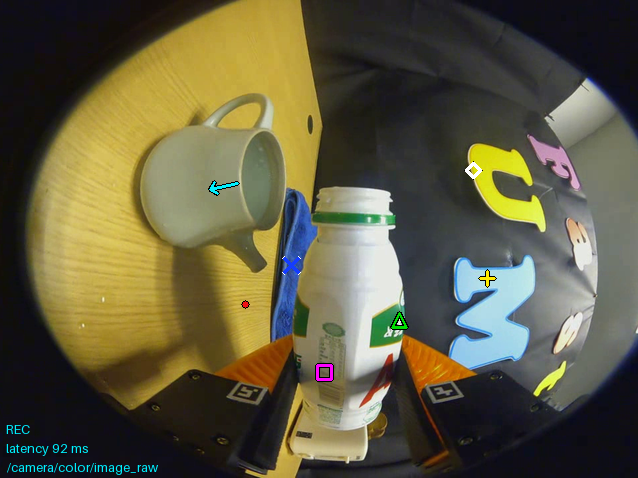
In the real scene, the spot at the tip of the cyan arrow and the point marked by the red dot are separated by 17.2 centimeters, point to point.
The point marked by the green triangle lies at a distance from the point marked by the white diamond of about 60.5 centimeters.
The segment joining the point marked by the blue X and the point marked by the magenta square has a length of 21.2 centimeters.
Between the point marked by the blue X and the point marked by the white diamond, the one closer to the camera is the point marked by the blue X.
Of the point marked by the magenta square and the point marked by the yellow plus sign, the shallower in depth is the point marked by the magenta square.
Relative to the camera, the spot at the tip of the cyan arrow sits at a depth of 7.7 centimeters.
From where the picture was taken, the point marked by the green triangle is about 8.6 centimeters away.
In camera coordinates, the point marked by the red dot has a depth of 21.1 centimeters.
